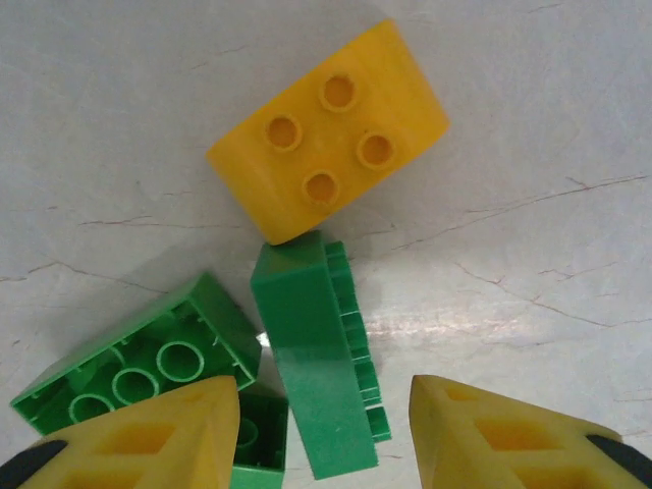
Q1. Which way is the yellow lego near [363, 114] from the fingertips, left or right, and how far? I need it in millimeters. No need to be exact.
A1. 10 right

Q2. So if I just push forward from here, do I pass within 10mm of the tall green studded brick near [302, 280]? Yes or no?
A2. No.

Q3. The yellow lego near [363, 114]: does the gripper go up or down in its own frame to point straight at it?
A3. up

